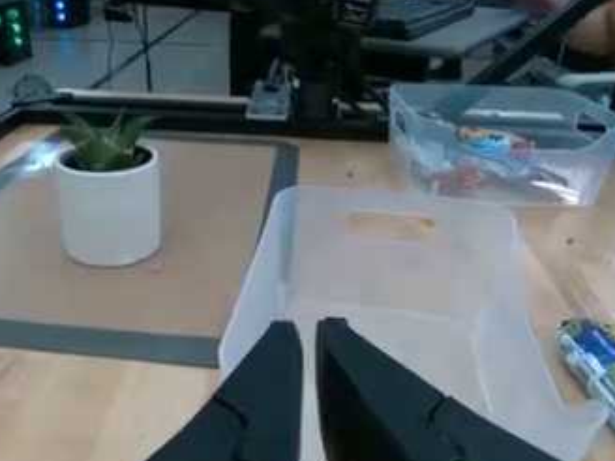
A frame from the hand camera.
Check whether the surface at [488, 304] lies at a greater depth than the surface at [383, 169]. no
Check whether the surface at [614, 280] lies at a greater depth than the surface at [60, 145]. no
Check whether the surface at [293, 242] lies at a greater depth than the surface at [574, 265]. no
From where this photo was taken, how far away is the surface at [282, 143]? [centimetres] Digits only. 71.5
